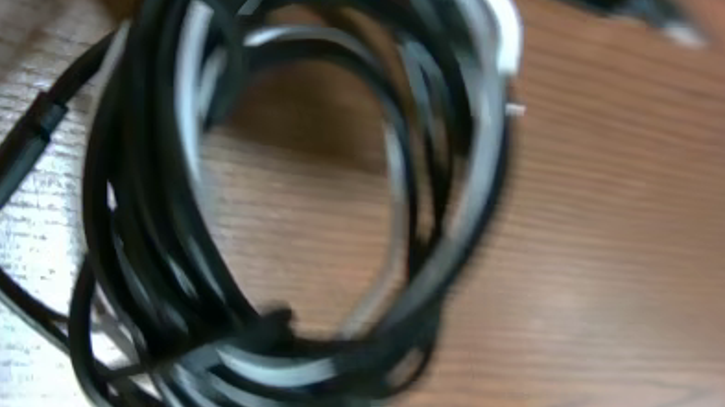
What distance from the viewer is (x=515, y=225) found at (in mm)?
222

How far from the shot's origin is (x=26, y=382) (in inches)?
6.69

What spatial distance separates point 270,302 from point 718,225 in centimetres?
20.4

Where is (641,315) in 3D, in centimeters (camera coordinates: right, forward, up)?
(13.1, 29.7, -5.4)

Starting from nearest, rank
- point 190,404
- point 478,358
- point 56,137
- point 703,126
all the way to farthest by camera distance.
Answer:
point 190,404, point 56,137, point 703,126, point 478,358

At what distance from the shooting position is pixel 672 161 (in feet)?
0.78

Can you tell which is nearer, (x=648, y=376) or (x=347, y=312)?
(x=347, y=312)

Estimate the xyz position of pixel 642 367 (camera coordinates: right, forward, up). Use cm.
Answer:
(14.9, 33.2, -8.8)

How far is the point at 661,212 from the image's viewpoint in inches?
10.01

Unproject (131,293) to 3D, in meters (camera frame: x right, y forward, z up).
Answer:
(-0.043, 0.108, -0.017)

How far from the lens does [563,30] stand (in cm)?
18.1

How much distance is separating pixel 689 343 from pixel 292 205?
263mm

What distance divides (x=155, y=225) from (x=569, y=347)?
0.24 metres

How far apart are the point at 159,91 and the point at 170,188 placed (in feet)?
0.05

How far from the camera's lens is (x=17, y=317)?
0.16 m

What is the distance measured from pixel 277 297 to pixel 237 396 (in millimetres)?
81

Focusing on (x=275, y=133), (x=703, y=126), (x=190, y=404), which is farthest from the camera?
(x=703, y=126)

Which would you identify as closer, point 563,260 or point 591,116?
point 591,116

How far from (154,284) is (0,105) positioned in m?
0.06

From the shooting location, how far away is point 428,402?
268 millimetres

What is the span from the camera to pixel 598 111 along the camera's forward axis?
0.676 feet

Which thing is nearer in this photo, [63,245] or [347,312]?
[63,245]

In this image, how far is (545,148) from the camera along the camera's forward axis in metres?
0.20
